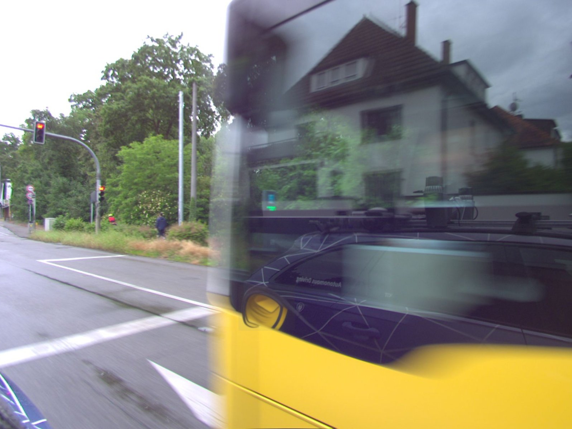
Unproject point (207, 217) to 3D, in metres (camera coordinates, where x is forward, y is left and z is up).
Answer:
(27.58, 6.06, -0.22)

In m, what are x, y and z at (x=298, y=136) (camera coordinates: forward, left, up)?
(1.54, -0.05, 0.33)

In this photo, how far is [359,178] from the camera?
49.4ft

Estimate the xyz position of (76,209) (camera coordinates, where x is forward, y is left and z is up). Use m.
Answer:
(36.77, 21.36, 0.51)

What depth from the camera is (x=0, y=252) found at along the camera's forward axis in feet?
53.2

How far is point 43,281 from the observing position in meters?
8.40

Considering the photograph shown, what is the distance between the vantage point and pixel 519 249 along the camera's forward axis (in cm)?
263

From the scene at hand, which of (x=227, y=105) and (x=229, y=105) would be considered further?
(x=229, y=105)

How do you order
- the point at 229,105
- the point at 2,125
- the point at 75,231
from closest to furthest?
the point at 229,105 → the point at 2,125 → the point at 75,231

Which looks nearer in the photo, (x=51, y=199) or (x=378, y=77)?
(x=378, y=77)

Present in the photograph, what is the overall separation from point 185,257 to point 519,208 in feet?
41.2

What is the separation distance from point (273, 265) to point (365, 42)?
9016 mm

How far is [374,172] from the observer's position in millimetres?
13711

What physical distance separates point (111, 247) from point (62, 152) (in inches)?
1434

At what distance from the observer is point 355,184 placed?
560 inches

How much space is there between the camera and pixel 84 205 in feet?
124

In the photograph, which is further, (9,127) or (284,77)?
(9,127)

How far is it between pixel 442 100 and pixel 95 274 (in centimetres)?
1018

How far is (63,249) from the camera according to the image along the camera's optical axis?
18851mm

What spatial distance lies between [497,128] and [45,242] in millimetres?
27133

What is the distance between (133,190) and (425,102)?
109 ft

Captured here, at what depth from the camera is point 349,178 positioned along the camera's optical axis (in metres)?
16.9

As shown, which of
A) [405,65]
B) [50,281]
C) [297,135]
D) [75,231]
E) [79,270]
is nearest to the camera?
[405,65]
